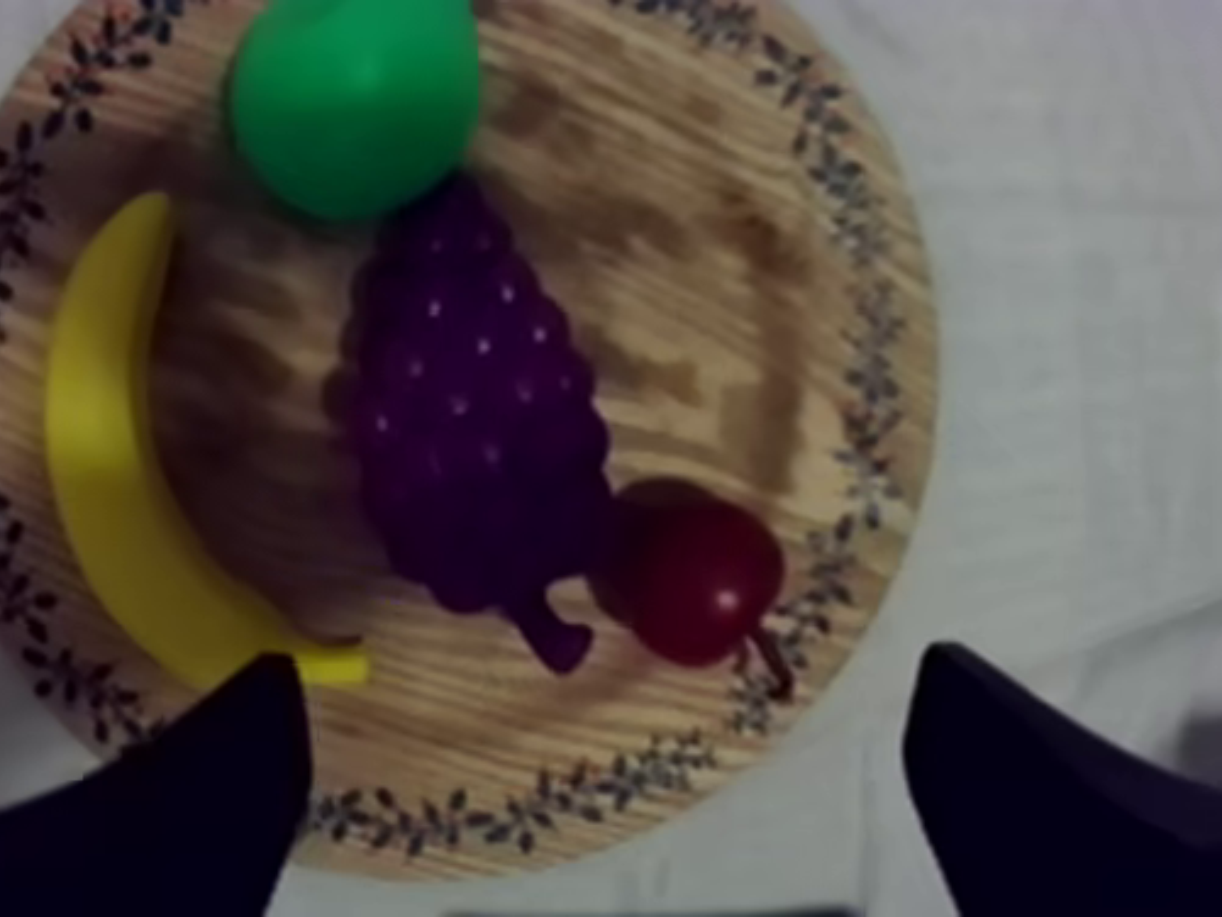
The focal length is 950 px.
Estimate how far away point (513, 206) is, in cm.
27.6
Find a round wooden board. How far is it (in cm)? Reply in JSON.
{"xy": [747, 267], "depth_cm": 29.1}
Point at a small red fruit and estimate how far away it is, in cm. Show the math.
Location: (693, 574)
Opposite edges: (657, 655), (719, 502)
Apparent span = sqrt((719 - 657)**2 + (655 - 502)**2) = 165 px
True span ~ 4.8 cm
Distance = focal length * true span / apparent span = 950 * 4.8 / 165 = 27.6 cm
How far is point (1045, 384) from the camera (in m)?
0.33
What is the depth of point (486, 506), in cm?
23.7
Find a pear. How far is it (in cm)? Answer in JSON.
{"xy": [359, 101], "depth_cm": 20.9}
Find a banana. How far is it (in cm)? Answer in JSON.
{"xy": [113, 464], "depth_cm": 23.1}
